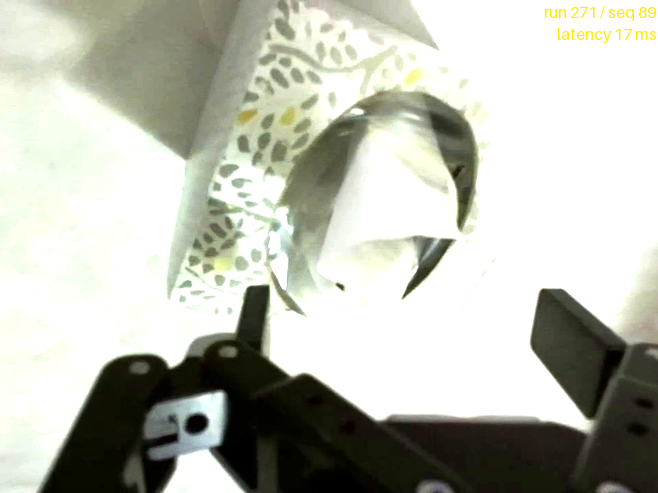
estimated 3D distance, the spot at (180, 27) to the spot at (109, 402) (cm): 21.2
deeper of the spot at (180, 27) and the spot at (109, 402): spot at (180, 27)
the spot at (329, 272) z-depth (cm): 14.9
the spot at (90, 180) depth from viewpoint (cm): 28.6
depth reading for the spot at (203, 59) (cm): 26.1
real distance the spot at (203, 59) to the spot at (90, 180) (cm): 9.7
